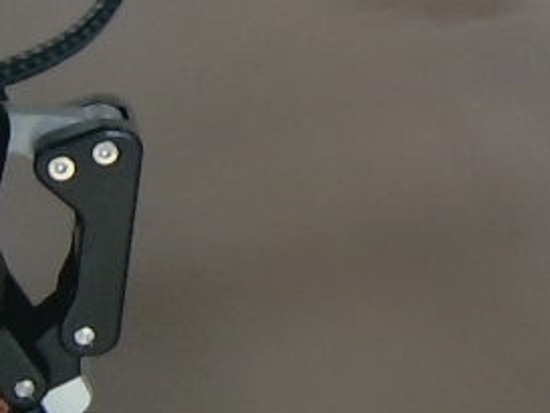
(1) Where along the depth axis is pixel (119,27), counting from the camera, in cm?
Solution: about 122.3 cm
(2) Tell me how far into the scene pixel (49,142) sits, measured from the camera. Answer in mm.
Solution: about 220 mm
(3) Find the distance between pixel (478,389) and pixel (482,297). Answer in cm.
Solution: about 9.4 cm
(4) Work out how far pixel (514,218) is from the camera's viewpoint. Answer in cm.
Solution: about 78.7 cm
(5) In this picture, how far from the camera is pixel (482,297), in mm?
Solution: about 718 mm
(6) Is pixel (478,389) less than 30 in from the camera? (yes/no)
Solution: yes
